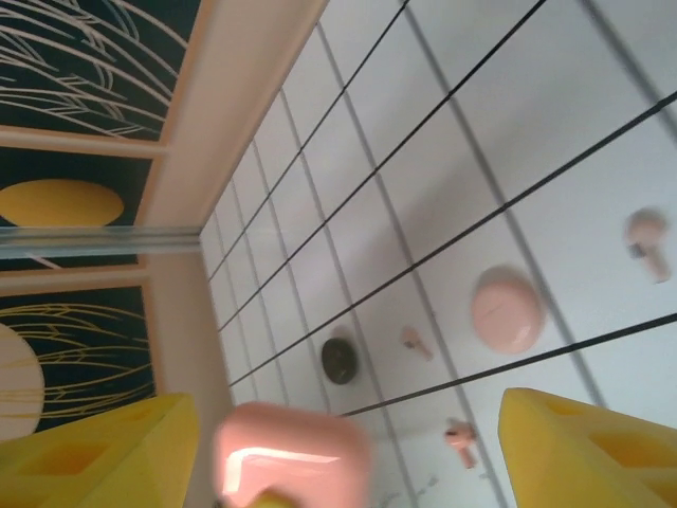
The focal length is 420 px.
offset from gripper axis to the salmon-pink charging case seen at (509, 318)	10.7 centimetres right; 8.1 centimetres down.
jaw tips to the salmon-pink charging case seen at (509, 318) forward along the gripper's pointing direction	15.5 centimetres.
